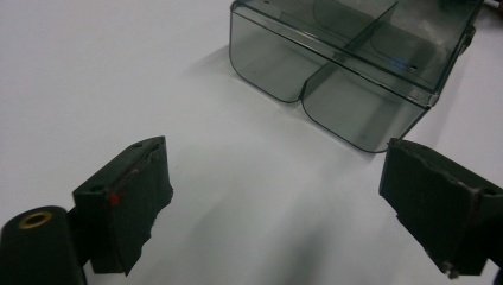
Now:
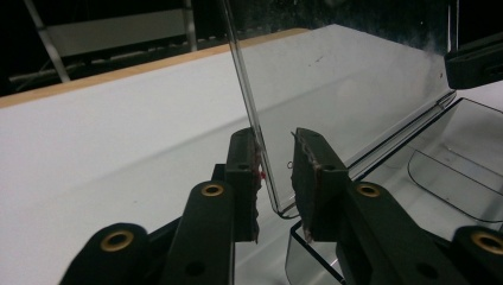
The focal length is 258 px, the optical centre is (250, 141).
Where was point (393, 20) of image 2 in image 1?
out of view
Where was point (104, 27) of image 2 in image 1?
out of view
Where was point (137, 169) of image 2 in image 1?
[95, 20]
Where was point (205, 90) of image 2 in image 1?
out of view
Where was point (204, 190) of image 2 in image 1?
on the gripper
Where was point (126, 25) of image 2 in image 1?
out of view
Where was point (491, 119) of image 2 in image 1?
out of view
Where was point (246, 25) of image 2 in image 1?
out of view
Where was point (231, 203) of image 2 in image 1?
on the gripper
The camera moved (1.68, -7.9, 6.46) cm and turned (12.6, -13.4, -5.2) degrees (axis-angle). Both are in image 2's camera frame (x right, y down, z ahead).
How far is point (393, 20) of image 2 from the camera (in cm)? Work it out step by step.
Same point in image 1: out of view, so can't triangulate
Estimated depth: about 14.2 cm
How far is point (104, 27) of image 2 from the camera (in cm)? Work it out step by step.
Same point in image 1: out of view, so can't triangulate
Estimated depth: about 151.8 cm
